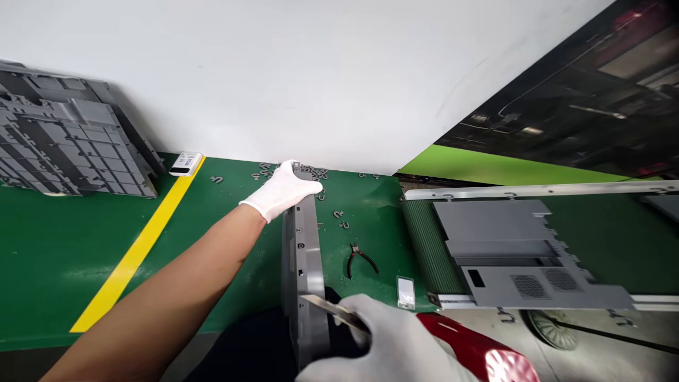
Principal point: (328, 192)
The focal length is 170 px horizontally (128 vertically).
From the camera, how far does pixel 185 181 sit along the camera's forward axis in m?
0.64

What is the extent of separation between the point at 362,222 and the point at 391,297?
13.37 inches

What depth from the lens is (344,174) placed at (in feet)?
2.79

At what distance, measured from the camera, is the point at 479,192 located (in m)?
0.65

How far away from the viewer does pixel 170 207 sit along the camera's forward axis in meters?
0.58

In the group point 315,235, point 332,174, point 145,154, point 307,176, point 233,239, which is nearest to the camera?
point 233,239

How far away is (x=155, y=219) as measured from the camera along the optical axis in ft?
1.80

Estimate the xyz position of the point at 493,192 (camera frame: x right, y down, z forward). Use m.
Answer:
(0.627, 0.001, 0.643)

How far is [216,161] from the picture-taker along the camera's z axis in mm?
730

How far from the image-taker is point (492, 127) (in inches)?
41.75

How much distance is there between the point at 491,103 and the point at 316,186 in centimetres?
128.1

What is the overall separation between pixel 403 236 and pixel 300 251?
2.025 feet

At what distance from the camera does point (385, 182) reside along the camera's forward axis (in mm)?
871

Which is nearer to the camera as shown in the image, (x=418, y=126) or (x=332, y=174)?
(x=418, y=126)

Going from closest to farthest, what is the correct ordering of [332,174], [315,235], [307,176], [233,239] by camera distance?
1. [233,239]
2. [315,235]
3. [307,176]
4. [332,174]

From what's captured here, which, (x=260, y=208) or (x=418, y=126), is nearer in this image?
(x=260, y=208)

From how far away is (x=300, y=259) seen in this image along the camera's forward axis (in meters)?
0.22

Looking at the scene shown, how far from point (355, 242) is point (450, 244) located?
1.024ft

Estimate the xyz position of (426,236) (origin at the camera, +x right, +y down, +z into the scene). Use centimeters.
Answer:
(35.4, 21.8, 61.6)

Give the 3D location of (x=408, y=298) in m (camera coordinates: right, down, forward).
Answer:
(0.268, 0.481, 0.575)

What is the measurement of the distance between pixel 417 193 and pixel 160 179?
0.97m

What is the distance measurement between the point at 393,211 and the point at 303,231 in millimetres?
629
